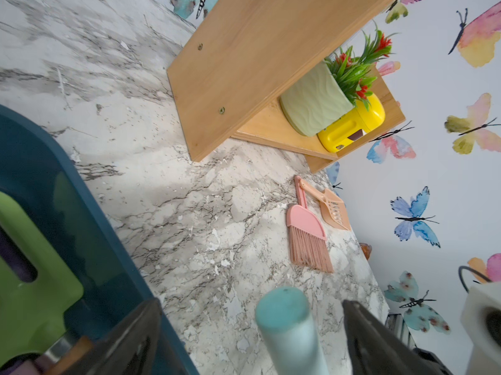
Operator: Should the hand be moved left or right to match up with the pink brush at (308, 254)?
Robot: Right
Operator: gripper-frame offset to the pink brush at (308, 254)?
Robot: Right 103 mm; down 172 mm; forward 221 mm
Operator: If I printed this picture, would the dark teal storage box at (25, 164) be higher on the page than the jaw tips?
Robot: Yes
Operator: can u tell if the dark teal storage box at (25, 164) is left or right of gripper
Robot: Left
